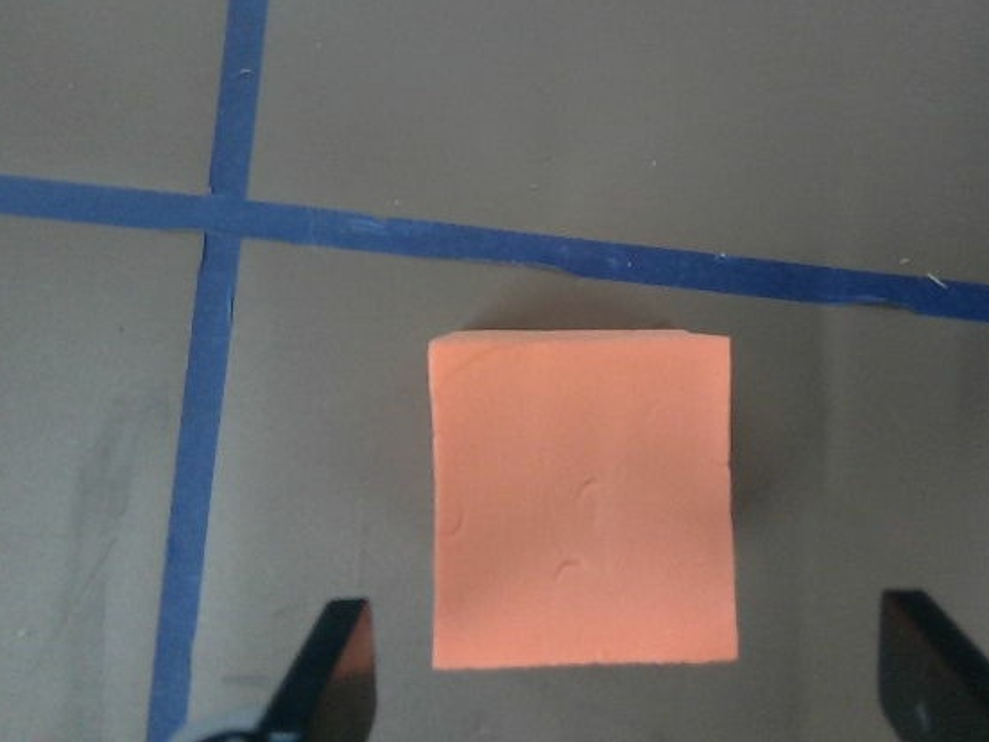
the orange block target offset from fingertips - 8 millimetres to the left, 34 millimetres up, 0 millimetres back
